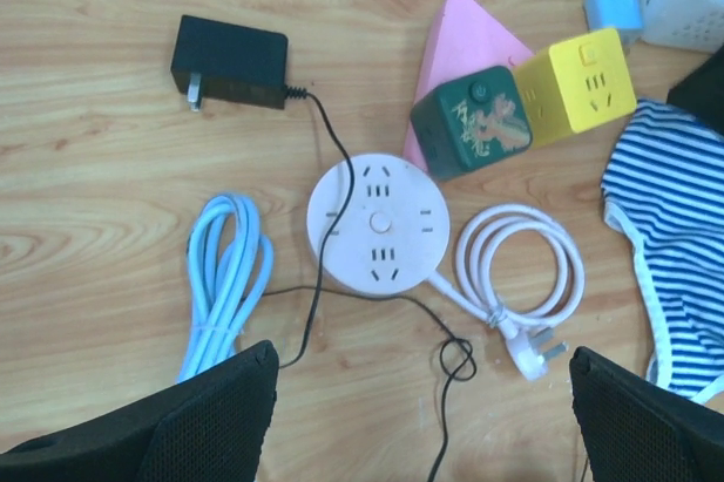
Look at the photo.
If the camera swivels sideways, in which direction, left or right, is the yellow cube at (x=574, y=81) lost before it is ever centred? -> left
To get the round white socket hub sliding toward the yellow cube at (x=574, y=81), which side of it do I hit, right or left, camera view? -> left
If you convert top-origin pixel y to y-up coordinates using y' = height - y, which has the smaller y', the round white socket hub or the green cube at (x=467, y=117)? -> the round white socket hub
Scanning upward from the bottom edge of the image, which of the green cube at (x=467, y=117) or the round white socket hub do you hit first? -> the round white socket hub
